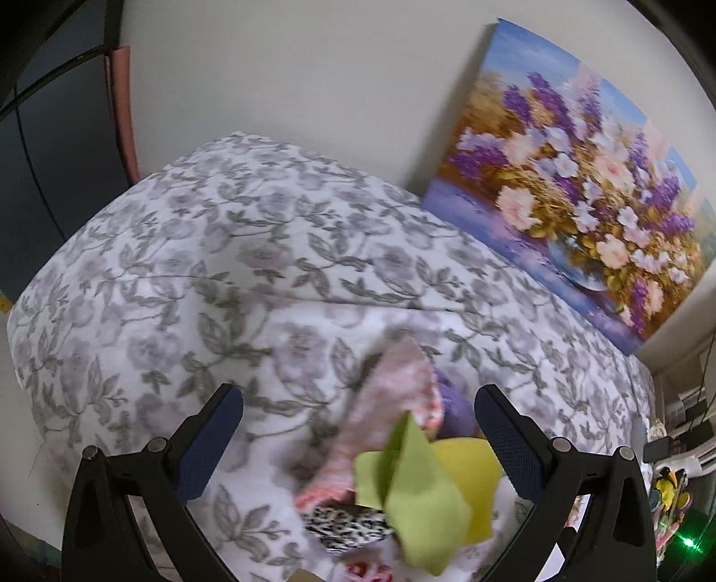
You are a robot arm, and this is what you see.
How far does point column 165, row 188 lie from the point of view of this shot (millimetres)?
It's 383 mm away.
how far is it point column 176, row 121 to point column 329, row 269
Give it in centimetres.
Somewhere around 81.9 cm.
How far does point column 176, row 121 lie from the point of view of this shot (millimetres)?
About 595 mm from the camera.
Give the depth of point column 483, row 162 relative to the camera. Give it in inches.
Its depth is about 14.5 in.
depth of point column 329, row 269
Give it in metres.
Somewhere near 0.349 m.
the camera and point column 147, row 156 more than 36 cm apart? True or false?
true
